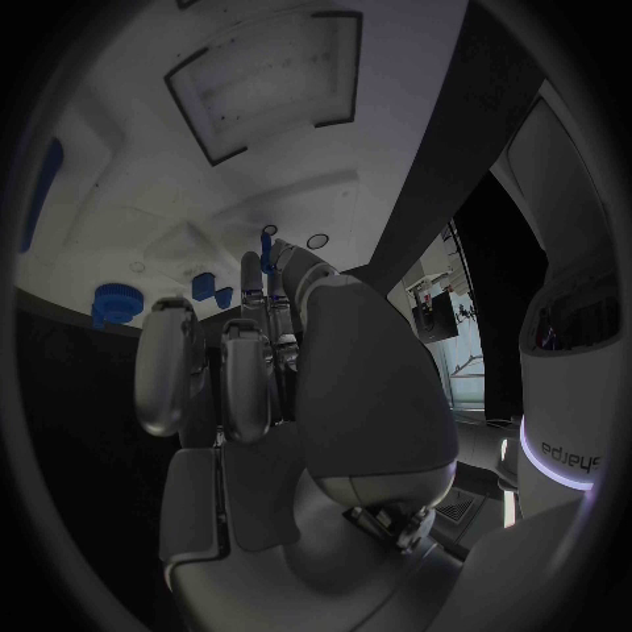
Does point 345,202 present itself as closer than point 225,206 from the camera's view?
No

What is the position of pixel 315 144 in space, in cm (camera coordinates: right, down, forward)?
(0.2, -7.9, 8.4)

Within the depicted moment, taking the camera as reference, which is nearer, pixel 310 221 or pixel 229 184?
pixel 229 184

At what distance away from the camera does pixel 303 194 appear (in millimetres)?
111

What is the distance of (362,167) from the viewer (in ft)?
0.351

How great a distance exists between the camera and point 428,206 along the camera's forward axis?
166 millimetres

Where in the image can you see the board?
[158, 158]

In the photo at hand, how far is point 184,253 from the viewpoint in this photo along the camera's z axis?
0.123 meters

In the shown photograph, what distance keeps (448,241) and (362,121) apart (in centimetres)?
305.6

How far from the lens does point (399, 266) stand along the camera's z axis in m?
0.330

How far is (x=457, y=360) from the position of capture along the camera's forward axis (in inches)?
104.46

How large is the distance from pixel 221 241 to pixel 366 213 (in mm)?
134

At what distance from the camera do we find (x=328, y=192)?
0.381ft

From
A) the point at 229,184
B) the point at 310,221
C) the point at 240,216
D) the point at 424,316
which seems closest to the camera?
the point at 229,184

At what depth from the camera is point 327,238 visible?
0.169 meters

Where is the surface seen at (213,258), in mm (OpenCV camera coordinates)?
(-87, -41, 142)

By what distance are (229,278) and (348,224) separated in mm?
130

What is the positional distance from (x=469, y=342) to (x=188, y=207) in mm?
3727
